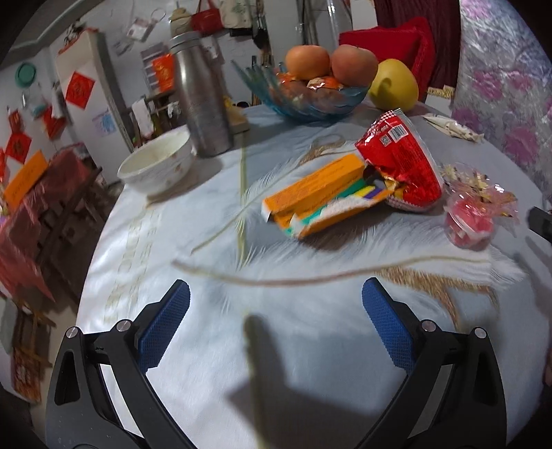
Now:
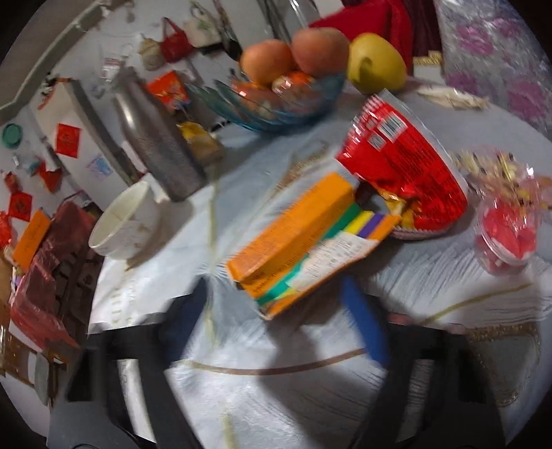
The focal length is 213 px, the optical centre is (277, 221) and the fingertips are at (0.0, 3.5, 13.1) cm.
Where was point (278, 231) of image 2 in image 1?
[309, 183]
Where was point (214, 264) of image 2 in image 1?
[246, 204]
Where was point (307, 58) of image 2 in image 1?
[342, 68]
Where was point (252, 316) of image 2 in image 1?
[279, 241]
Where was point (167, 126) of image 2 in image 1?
[214, 91]
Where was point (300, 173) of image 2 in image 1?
[321, 154]
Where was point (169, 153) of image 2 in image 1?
[210, 114]
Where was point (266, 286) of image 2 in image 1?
[294, 220]
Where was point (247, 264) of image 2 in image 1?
[283, 201]
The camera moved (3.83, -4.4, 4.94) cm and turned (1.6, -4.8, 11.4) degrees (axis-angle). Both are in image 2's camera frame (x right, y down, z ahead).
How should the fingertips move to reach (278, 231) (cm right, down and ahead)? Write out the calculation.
In image 1: (309, 183)
Lens distortion: small
With the camera's turn undone = (309, 183) rotated by (-1.6, 4.8, -11.4) degrees = (319, 181)
Shift in y = 181 − 231 = -50 px
Pixels from centre = 181 − 221 = -40 px
Depth = (focal length × move down − pixels from centre × move ahead) / shift = (213 × (-4.4) − (-40) × 4.94) / (-50) = (-937.2 − (-197.6)) / (-50) = -739.6 / (-50) = 14.8 cm
Right of the camera = (x − centre x) × depth / focal length = (278 − 277) × 14.8 / 213 = 0.1 cm
Down from the camera = (y − centre y) × depth / focal length = (231 − 221) × 14.8 / 213 = 0.7 cm
Offset = (right, down, depth) − fingertips = (0.1, 0.7, 14.8) − (0.0, 3.5, 13.1) = (0.1, -2.8, 1.7) cm
Between the fingers? no
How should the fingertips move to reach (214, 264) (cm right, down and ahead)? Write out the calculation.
In image 1: (246, 204)
Lens distortion: small
With the camera's turn undone = (246, 204) rotated by (-1.6, 4.8, -11.4) degrees = (262, 215)
Shift in y = 215 − 264 = -49 px
Pixels from centre = 215 − 221 = -6 px
Depth = (focal length × move down − pixels from centre × move ahead) / shift = (213 × (-4.4) − (-6) × 4.94) / (-49) = (-937.2 − (-29.64)) / (-49) = -907.56 / (-49) = 18.5 cm
Right of the camera ≈ -5.7 cm
Down from the camera ≈ 3.9 cm
Offset = (right, down, depth) − fingertips = (-5.7, 3.9, 18.5) − (0.0, 3.5, 13.1) = (-5.7, 0.4, 5.4) cm
Between the fingers? no
